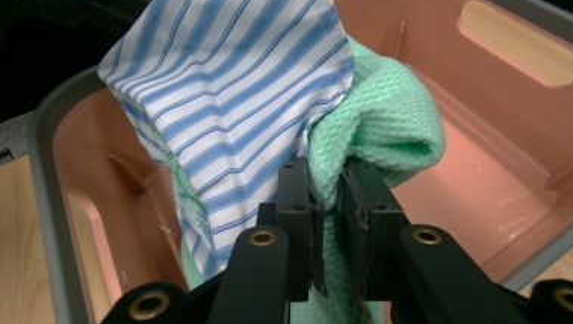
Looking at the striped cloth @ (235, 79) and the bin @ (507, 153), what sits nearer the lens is the striped cloth.
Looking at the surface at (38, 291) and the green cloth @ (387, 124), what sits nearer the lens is the green cloth @ (387, 124).
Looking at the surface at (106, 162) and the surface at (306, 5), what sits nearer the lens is the surface at (306, 5).
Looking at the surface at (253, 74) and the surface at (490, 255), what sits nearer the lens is the surface at (253, 74).
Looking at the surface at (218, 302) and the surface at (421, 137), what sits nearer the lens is the surface at (218, 302).
